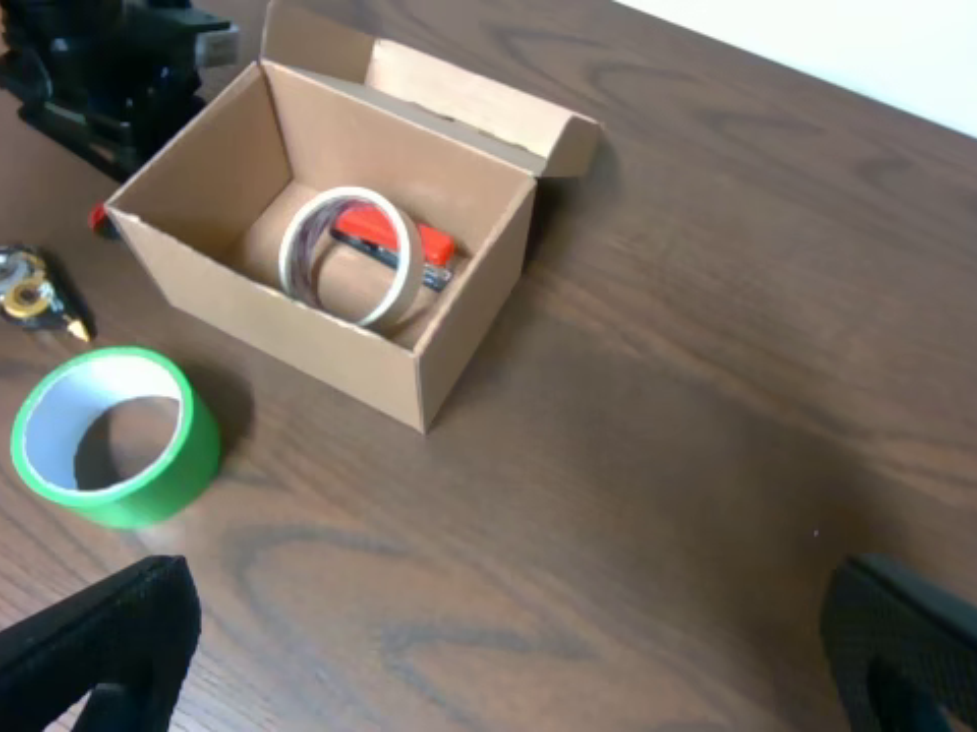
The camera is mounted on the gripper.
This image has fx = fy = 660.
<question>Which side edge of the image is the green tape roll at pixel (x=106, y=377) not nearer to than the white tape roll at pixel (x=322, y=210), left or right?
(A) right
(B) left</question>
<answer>A</answer>
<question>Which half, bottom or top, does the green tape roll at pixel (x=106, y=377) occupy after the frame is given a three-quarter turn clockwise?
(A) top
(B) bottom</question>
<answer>B</answer>
